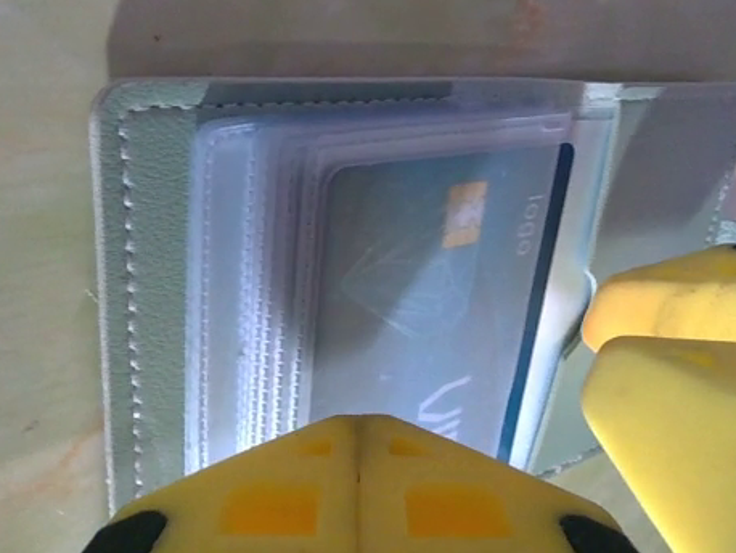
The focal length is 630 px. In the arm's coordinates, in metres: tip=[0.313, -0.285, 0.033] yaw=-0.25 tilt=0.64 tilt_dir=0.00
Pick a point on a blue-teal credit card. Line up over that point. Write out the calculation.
Blue-teal credit card: pixel (433, 277)
Where the gripper would land: (327, 380)
Gap right in the picture ≈ 0.023 m
Gap up in the picture ≈ 0.012 m
Picture right, in the arm's axes = (cos(yaw), sin(yaw)) = (cos(-0.25), sin(-0.25)) = (0.969, -0.247)
Picture up, in the arm's axes = (-sin(yaw), cos(yaw)) = (0.247, 0.969)
Move = gap right × picture right + gap up × picture up = 0.023 × (0.969, -0.247) + 0.012 × (0.247, 0.969) = (0.025, 0.006) m
New position = tip + move = (0.313, -0.285) + (0.025, 0.006) = (0.338, -0.279) m
Distance to move = √(0.025² + 0.006²) = 0.026 m
Already lined up (within 0.02 m)? 0.026 ≥ 0.02, so no
